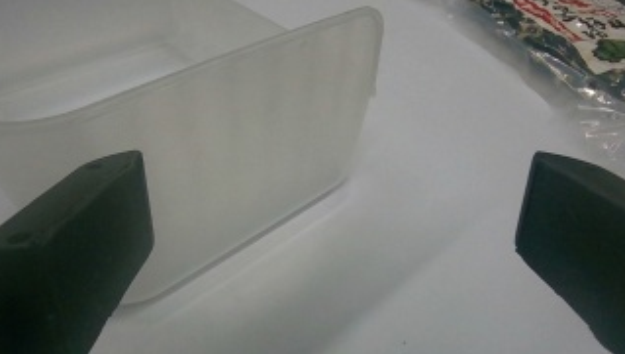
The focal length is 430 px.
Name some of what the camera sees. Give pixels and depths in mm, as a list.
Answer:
- bag [598, 42]: 303 mm

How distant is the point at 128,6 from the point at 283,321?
0.232m

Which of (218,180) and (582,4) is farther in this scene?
(582,4)

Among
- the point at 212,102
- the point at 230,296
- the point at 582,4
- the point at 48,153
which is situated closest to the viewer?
the point at 48,153

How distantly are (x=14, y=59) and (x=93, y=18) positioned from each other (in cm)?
5.1

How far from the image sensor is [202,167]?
131mm

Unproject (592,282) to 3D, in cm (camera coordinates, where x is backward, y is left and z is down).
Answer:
(-7.5, -5.0, 1.9)

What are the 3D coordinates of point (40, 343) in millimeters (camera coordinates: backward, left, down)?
(-62, 40, 25)

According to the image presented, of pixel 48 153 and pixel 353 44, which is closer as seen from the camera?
pixel 48 153

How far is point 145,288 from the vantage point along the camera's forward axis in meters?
0.153

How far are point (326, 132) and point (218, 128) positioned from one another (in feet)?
0.174

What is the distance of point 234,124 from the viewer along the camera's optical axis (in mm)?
129

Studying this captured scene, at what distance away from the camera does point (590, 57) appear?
0.288m

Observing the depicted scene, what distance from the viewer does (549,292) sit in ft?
0.563

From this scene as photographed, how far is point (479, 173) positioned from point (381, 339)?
0.368 ft

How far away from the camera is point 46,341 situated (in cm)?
6.2

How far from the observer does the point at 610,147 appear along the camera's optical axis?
24.3cm

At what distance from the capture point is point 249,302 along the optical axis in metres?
0.162
